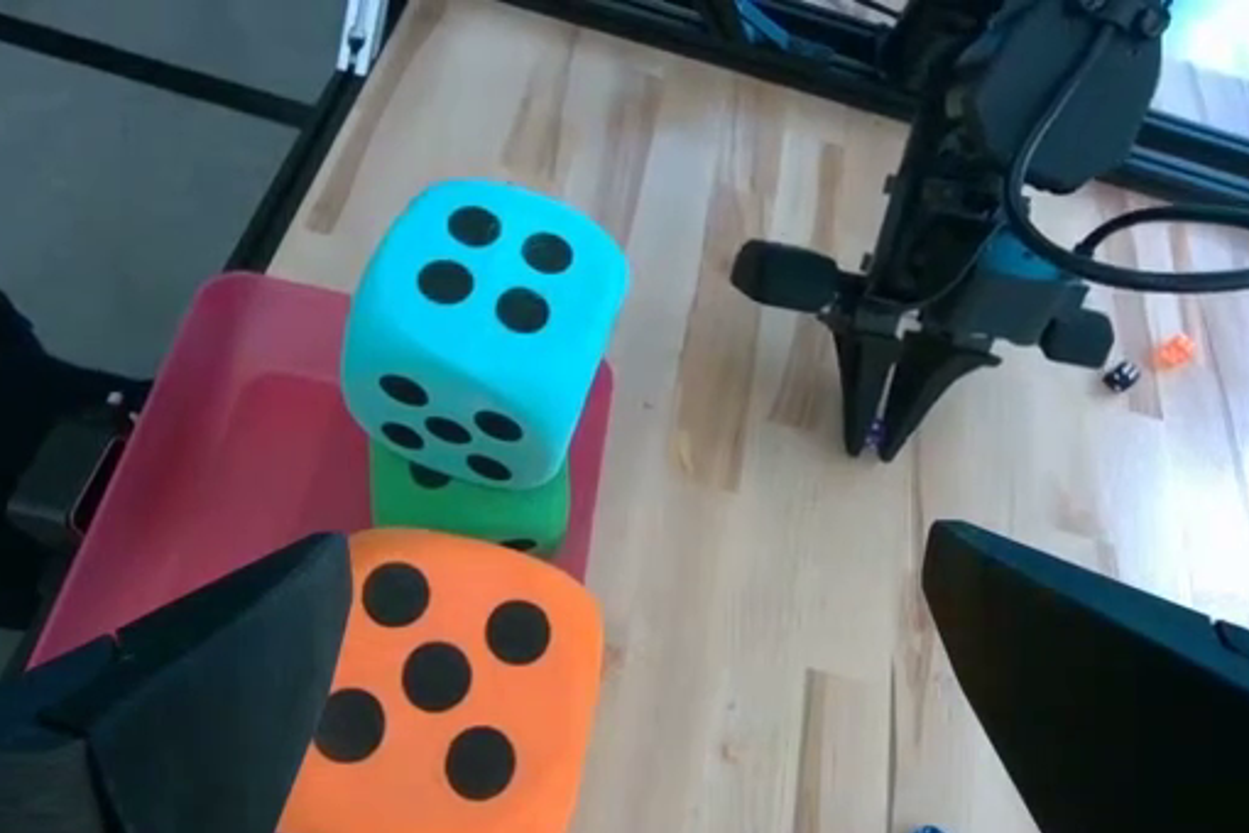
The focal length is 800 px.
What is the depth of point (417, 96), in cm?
50.4
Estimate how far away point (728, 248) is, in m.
0.491
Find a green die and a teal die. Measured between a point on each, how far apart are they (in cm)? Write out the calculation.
Green die: pixel (517, 518), depth ~ 30.9 cm
Teal die: pixel (495, 280), depth ~ 25.3 cm
Offset in the image plane ~ 8.1 cm
Depth offset = 30.9 - 25.3 = 5.6 cm
Total distance = sqrt(offset in the image plane**2 + depth offset**2) = sqrt(8.1**2 + 5.6**2) = 9.8 cm
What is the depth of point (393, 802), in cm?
18.4
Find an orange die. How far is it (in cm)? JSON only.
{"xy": [434, 787], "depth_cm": 18.6}
